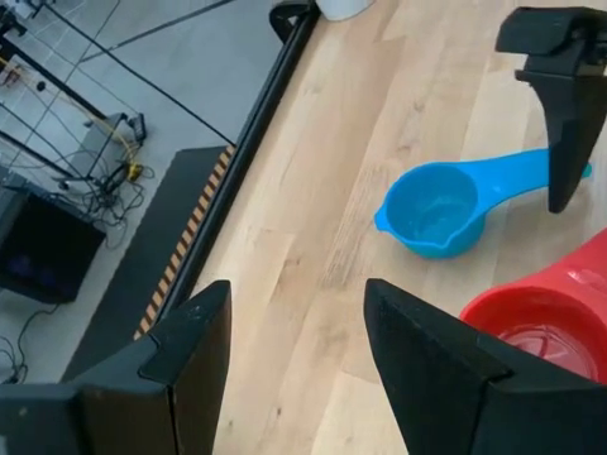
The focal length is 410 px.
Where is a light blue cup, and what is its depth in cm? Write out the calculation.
Position in the image: (441, 197)
Edges: (458, 162), (469, 248)
Size in pixels = √((469 − 458)² + (248 − 162)²) = 87 px
Actual size ≈ 6.6 cm
Distance = focal length × actual size / size in pixels = 410 × 6.6 / 87 = 31.1 cm
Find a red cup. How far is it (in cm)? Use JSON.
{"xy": [559, 314], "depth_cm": 22.4}
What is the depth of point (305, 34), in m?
0.59
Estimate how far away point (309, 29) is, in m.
0.59
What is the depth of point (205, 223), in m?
0.50
